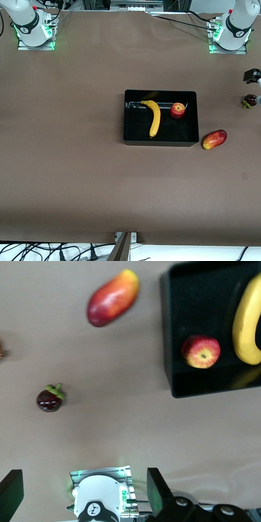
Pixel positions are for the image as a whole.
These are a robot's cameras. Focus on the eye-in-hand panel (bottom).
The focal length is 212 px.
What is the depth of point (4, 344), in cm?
48.7
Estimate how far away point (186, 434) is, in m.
0.59
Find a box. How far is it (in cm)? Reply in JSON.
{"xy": [180, 315], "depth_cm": 44.5}
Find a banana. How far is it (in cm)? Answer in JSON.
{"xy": [248, 321], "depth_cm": 41.4}
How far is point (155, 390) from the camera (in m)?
0.53
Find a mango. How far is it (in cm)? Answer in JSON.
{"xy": [112, 298], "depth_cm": 38.3}
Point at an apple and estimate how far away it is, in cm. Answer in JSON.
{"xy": [202, 351], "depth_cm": 41.9}
